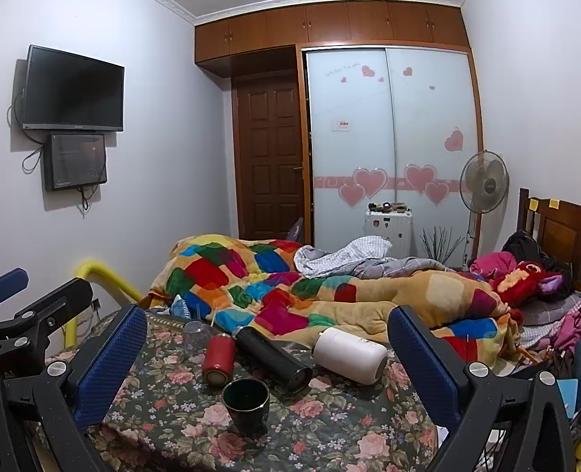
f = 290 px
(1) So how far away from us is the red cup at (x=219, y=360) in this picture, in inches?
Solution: Somewhere near 20.2 in.
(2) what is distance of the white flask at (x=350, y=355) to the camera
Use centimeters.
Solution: 49.5 cm.
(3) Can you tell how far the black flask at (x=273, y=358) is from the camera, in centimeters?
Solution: Close to 51.5 cm.
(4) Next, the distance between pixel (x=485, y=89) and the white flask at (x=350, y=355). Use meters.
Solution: Close to 2.391 m.
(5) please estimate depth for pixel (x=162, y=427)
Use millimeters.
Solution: It's 390 mm away.
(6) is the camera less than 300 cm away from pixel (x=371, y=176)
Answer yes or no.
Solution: Yes.
